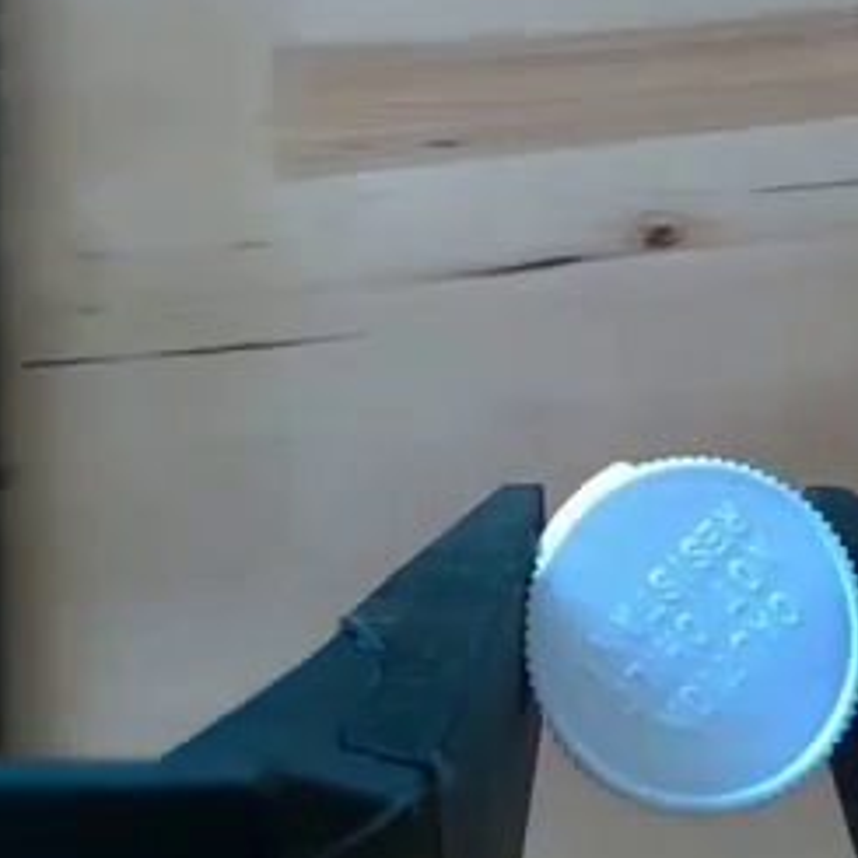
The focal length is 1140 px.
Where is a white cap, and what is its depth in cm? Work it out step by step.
Location: (695, 604)
Opposite edges: (695, 460), (695, 810)
Apparent size = 810 − 460 = 350 px
Physical size ≈ 2.5 cm
Depth = focal length × physical size ÷ apparent size = 1140 × 2.5 ÷ 350 = 8.1 cm
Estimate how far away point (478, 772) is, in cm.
6.7
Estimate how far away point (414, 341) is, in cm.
19.0
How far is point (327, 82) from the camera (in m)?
0.199
